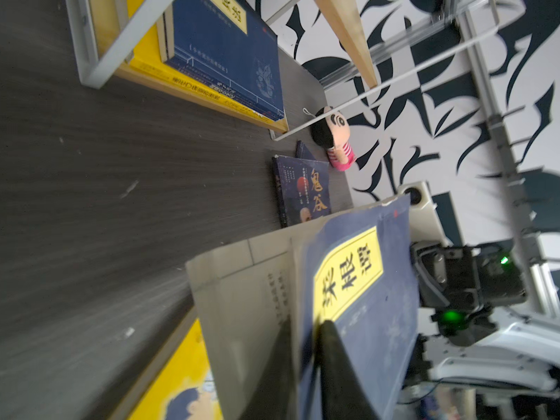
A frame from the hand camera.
[request] Find the gripper-frame vertical offset from the pointing axis to the navy shelved book at [217, 42].
a. 11.8 centimeters up
b. 11.8 centimeters down
[reply] a.
[request] Work out how much the end effector should move sideways and vertically to point at the yellow cartoon book at [173, 392].
a. 11.0 centimeters right, 13.4 centimeters up
b. 11.0 centimeters right, 13.4 centimeters down
c. 11.0 centimeters left, 13.4 centimeters down
d. 11.0 centimeters left, 13.4 centimeters up
[reply] c.
[request] Is the target, the navy shelved book at [217, 42], left or right of where the fingers are?
a. right
b. left
[reply] b.
[request] Along the approach direction, how far is the navy shelved book at [217, 42] past the fingertips?
a. 45.5 centimeters
b. 25.0 centimeters
[reply] b.
